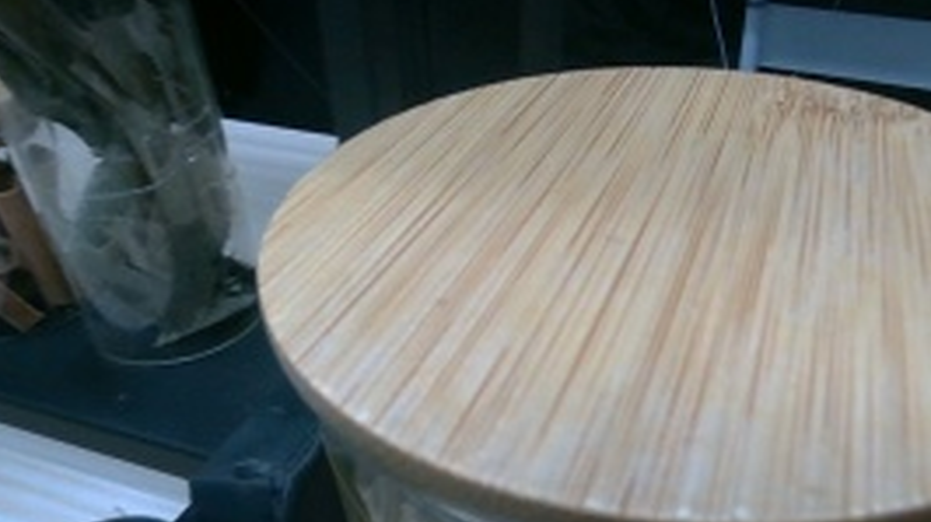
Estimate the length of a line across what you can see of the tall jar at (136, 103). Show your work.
Actual size ~ 6.4 cm
Opposite edges: (14, 155), (204, 75)
Size in pixels = sqrt((204 - 14)**2 + (155 - 75)**2) = 206 px
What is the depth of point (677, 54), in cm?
209.5
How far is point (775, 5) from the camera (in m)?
1.784
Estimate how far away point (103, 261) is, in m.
0.260
